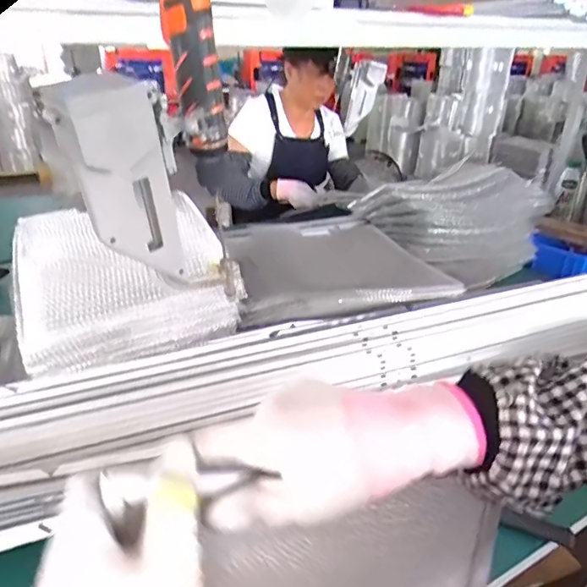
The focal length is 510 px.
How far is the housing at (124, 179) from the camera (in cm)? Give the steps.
Opposite edges: (117, 73), (168, 280)
True size ≈ 17.4 cm
Size in the image = √((168 − 117)² + (280 − 73)²) = 213 px
Depth = focal length × true size ÷ size in the image = 510 × 17.4 ÷ 213 = 41.7 cm
